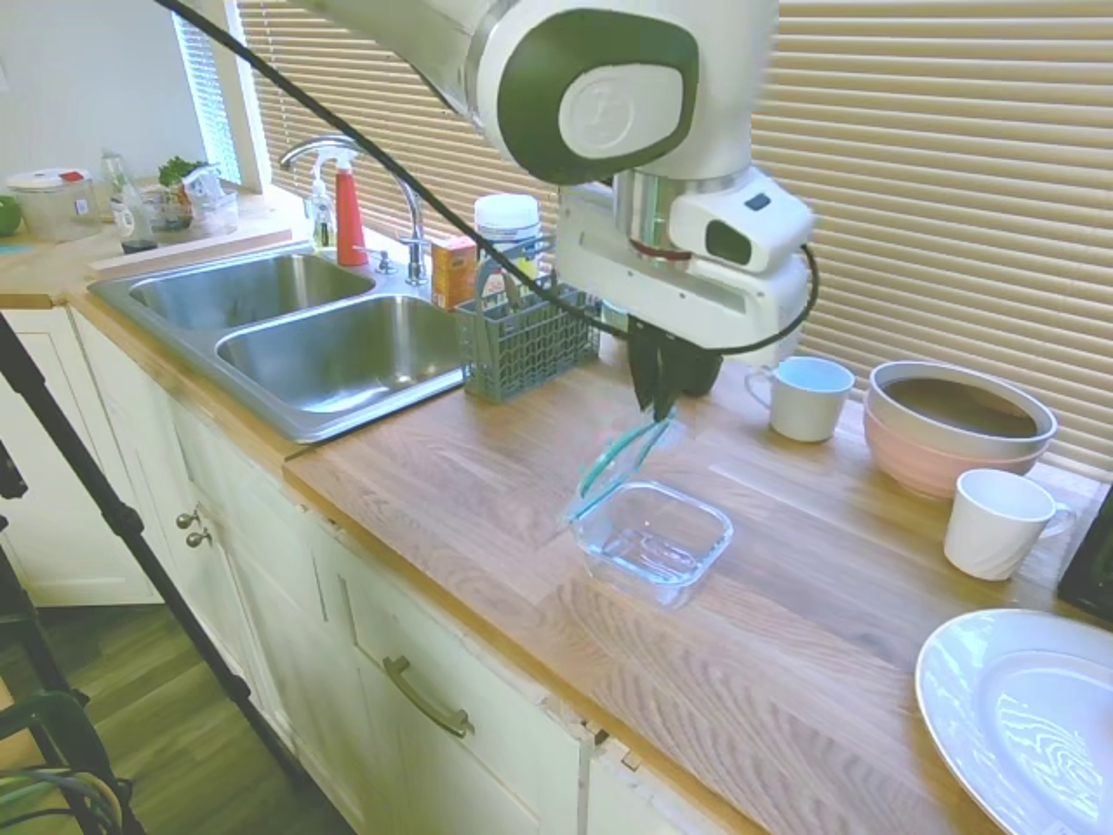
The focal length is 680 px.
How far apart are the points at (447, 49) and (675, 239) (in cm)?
17.0
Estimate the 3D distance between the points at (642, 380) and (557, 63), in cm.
28.1
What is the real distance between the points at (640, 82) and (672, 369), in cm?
23.5
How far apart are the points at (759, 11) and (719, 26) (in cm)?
2.4
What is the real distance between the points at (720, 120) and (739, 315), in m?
0.121
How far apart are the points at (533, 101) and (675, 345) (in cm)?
23.0
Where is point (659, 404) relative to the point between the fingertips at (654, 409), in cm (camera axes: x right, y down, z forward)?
0.1, -0.4, -2.5
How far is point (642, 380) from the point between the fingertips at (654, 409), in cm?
3.7
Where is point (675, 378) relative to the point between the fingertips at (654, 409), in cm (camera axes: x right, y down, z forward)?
1.2, -2.5, -3.4
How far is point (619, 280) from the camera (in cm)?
50.6
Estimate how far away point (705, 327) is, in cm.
47.3
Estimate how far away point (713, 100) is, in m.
0.374
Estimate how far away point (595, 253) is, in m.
0.509
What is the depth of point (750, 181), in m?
0.428
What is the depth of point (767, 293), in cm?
41.7
